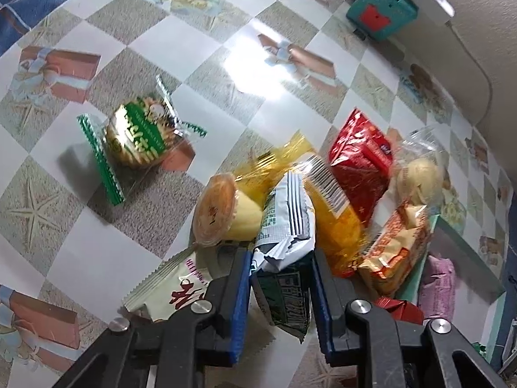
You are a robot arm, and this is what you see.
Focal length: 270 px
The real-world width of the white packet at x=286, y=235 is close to 0.024 metres.
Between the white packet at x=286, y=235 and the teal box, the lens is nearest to the white packet.
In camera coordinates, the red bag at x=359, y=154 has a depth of 0.211 metres.
